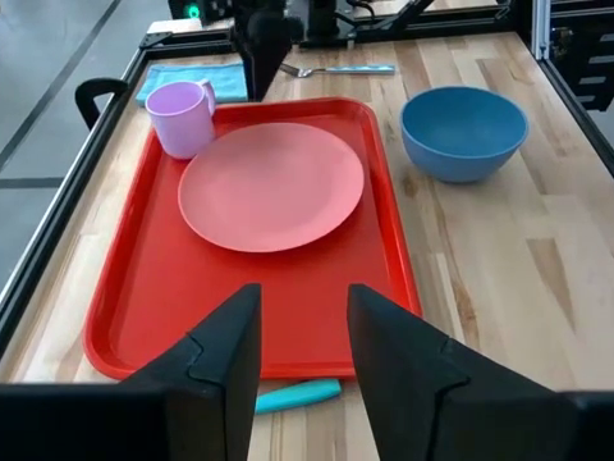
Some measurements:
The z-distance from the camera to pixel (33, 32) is 3039 mm.
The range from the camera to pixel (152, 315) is 450 mm.
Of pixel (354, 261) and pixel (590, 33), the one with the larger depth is pixel (590, 33).
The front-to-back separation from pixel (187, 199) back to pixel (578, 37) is 265 mm.
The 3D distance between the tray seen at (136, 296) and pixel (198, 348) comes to 442 mm.
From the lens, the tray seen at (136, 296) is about 467 mm away.
